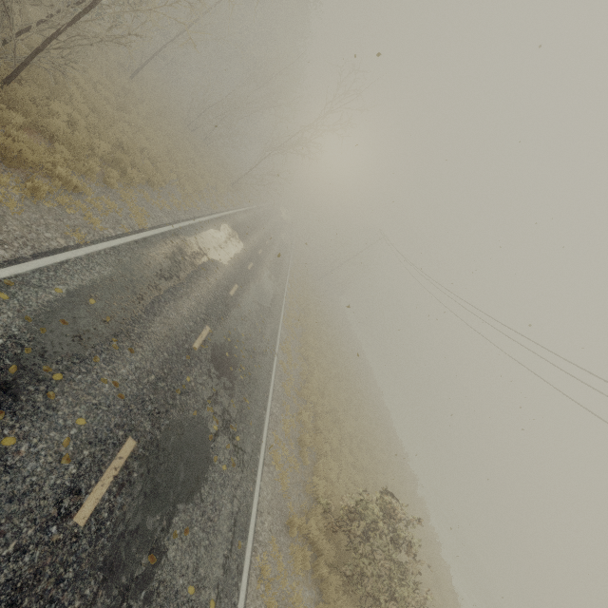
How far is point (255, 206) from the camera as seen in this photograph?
34.9 metres

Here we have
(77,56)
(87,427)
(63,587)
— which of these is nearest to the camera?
(63,587)

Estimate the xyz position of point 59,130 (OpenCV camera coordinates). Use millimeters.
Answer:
(-7424, -5262, 9227)

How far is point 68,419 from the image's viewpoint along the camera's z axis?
484 centimetres

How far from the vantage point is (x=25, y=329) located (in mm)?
5086

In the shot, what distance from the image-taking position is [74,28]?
7.96m

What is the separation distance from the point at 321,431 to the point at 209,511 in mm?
8693

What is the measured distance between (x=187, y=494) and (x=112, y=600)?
1.95 meters

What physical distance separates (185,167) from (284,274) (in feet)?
40.1

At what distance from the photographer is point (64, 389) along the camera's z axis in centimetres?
504

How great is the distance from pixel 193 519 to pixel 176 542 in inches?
21.9

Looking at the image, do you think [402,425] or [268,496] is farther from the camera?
[402,425]

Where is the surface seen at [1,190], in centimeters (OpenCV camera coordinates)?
(-642, -241, 645)

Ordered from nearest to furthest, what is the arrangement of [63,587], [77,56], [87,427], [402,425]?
[63,587] < [87,427] < [77,56] < [402,425]

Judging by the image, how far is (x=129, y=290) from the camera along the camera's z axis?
7.90m

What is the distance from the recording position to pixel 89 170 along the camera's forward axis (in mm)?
9648

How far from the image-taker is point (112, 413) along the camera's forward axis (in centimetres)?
553

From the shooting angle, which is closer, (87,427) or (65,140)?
(87,427)

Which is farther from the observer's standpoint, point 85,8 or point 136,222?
point 136,222

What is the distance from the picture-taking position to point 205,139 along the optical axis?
28609mm

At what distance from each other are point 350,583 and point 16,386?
10014 mm

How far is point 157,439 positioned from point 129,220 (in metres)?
7.50
